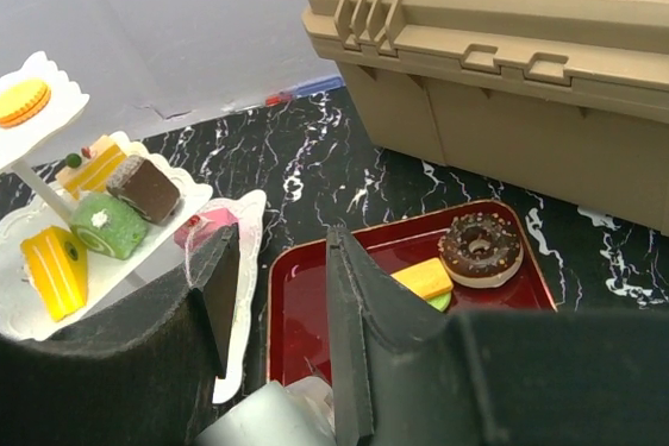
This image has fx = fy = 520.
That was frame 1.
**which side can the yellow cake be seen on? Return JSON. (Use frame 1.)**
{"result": "left"}

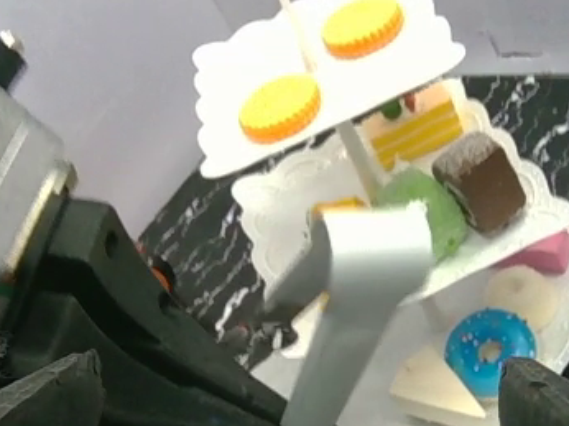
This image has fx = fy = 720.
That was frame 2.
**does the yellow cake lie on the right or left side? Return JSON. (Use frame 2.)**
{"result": "right"}

